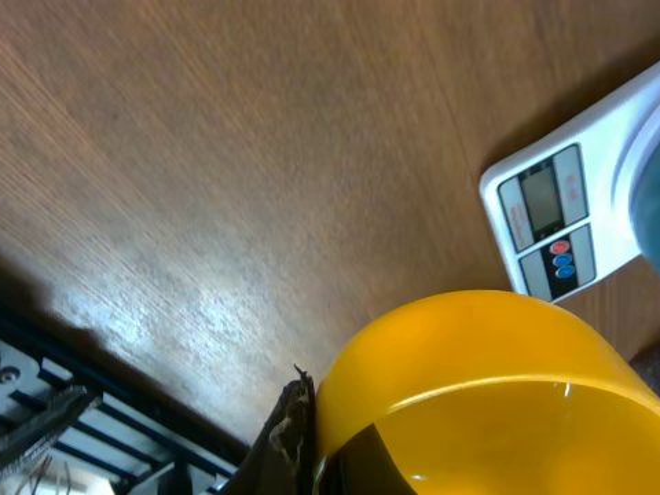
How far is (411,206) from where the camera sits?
0.933 ft

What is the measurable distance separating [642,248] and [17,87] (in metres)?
0.354

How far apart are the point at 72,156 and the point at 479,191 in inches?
9.28

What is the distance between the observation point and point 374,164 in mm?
258

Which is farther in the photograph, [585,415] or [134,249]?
[134,249]

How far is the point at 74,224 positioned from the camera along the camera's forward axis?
222 millimetres

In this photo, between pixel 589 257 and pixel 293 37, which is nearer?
pixel 293 37

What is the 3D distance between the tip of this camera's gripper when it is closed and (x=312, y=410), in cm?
1.5

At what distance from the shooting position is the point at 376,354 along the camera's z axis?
0.268 feet

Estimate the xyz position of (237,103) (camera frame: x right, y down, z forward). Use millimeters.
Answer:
(-45, -69, 215)

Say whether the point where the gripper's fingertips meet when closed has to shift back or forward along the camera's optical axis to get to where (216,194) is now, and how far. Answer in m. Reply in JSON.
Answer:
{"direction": "forward", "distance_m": 0.142}

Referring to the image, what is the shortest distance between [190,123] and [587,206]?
26.3cm

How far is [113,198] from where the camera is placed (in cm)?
22.1

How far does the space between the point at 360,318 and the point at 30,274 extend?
0.204 m

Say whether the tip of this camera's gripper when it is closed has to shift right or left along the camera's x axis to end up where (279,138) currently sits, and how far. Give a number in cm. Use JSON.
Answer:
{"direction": "left", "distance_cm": 2.5}

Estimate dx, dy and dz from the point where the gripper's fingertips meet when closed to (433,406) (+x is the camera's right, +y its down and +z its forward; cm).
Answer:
(2.4, 0.2, 0.6)

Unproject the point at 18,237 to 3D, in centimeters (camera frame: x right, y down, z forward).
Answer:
(-15.2, -0.5, 21.6)

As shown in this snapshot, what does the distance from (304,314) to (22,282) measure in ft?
0.535

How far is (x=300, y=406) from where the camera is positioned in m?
0.079

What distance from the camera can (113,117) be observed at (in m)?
0.201

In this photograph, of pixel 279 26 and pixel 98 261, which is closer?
pixel 279 26

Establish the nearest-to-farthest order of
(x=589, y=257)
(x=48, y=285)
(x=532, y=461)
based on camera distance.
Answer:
1. (x=532, y=461)
2. (x=48, y=285)
3. (x=589, y=257)

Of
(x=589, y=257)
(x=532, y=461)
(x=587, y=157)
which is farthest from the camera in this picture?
(x=589, y=257)

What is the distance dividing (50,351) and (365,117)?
213mm

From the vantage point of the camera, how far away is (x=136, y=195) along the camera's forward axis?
224 mm

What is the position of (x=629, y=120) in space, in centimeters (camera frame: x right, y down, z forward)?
(18.3, -7.8, 27.1)

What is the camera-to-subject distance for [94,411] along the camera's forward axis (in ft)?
0.873
